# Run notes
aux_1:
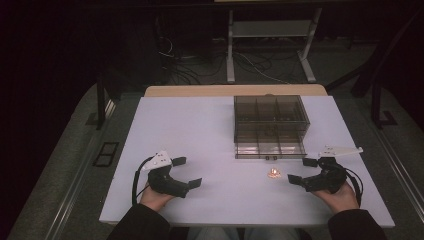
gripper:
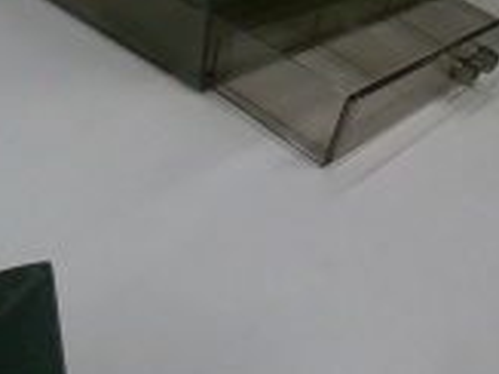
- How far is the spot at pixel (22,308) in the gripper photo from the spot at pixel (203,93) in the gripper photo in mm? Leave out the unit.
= 206
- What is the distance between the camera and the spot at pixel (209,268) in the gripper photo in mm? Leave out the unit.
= 206
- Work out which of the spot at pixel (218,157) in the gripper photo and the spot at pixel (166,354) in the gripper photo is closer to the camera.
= spot at pixel (166,354) in the gripper photo
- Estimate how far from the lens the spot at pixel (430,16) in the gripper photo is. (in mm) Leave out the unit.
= 394
